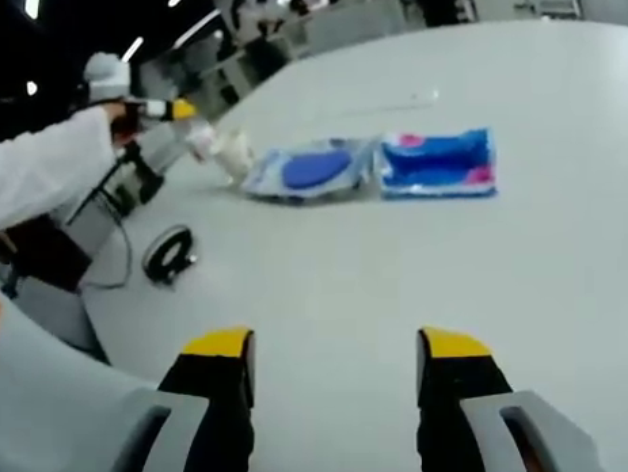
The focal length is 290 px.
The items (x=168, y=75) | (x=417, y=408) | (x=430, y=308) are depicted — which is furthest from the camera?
(x=168, y=75)

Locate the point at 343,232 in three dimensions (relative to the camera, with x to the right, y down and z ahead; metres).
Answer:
(0.032, -0.004, 0.306)

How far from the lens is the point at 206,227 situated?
0.442 m

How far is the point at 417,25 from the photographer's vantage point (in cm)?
240.0

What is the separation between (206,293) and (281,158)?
0.247 m

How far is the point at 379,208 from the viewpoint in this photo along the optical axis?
0.306m

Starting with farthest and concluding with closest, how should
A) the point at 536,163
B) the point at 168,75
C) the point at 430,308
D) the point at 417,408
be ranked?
the point at 168,75, the point at 536,163, the point at 430,308, the point at 417,408

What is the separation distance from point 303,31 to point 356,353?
304.1 cm

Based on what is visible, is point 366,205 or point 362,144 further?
point 362,144

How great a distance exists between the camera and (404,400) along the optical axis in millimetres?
172

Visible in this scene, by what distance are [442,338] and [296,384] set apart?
161 mm

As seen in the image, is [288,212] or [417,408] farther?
[288,212]

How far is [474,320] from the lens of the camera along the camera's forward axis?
7.29 inches

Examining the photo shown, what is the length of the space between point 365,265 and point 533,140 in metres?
0.255

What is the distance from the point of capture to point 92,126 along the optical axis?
0.899 ft

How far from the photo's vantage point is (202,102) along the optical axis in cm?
432.3

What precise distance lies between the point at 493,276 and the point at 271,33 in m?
3.782

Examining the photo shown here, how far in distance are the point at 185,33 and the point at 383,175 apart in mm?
5106

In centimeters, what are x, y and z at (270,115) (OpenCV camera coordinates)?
(-11.4, -30.4, 68.3)

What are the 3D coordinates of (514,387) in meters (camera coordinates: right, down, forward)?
(0.131, 0.107, 0.138)

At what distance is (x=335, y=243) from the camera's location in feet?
0.986

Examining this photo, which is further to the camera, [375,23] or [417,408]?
[375,23]

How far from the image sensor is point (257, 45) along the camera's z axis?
303.5 centimetres
